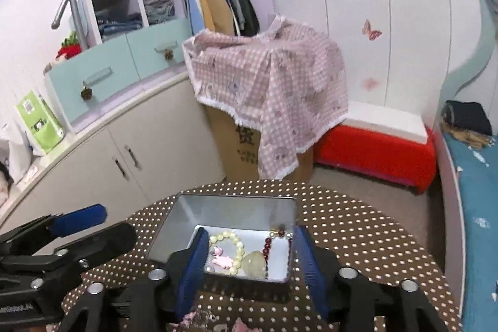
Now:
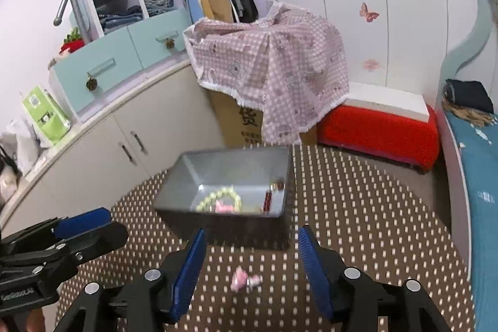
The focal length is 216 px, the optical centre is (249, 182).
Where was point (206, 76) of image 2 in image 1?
[204, 91]
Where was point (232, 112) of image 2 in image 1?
[229, 129]
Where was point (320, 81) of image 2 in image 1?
[319, 101]
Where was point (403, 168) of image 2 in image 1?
[398, 190]
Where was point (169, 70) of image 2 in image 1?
[167, 83]
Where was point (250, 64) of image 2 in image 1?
[250, 82]
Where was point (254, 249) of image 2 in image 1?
[254, 301]
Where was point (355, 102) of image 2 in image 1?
[353, 122]
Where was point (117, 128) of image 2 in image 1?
[110, 142]
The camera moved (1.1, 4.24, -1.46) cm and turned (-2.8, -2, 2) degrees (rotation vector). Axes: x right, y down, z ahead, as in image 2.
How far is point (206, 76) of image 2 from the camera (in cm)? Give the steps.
Same point in image 1: (204, 91)
Lens distortion: too large to triangulate
Estimated depth ≈ 92.2 cm
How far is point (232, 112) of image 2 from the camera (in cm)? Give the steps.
Same point in image 1: (229, 129)
Lens distortion: small
With the camera's turn undone = (229, 129) rotated by (2.8, 2, -2) degrees = (234, 118)
Shift in y = 118 - 112 = 6 px, too small to triangulate
Estimated depth ≈ 106.7 cm
